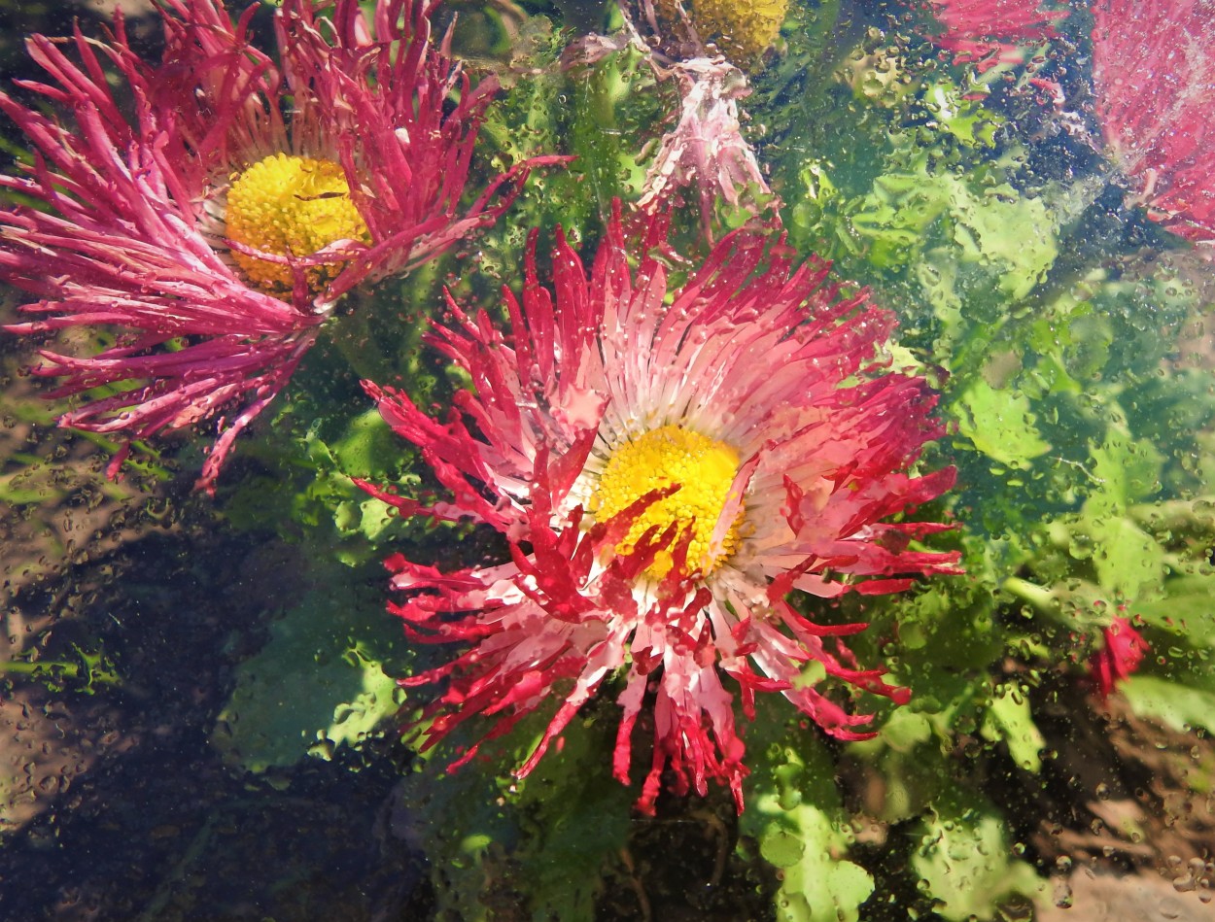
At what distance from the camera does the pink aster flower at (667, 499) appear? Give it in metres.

0.113 metres

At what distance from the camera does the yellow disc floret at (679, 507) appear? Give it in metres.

0.112 metres

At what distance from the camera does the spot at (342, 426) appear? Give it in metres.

0.135 metres

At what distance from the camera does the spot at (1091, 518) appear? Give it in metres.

0.120 metres

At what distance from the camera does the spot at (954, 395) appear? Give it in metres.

0.122 metres

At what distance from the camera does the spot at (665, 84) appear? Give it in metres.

0.146 metres

